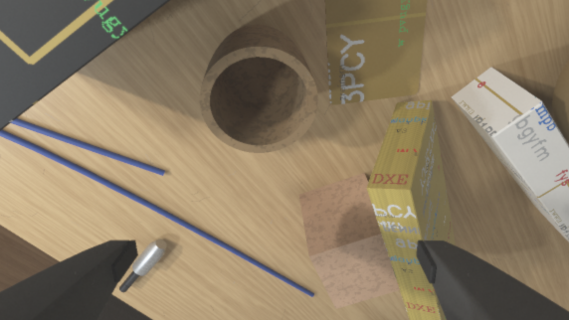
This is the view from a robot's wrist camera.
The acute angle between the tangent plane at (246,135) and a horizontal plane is 89 degrees.
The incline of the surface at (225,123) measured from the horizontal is 89 degrees.
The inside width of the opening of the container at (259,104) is 4.5cm.
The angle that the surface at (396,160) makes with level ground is 90 degrees.
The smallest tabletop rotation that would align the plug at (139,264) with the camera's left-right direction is 52 degrees.
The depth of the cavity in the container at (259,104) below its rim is 4.2cm.
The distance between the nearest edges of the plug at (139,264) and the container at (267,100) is 12.2cm.
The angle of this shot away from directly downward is 35 degrees.
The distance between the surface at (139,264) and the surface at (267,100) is 15.7cm.
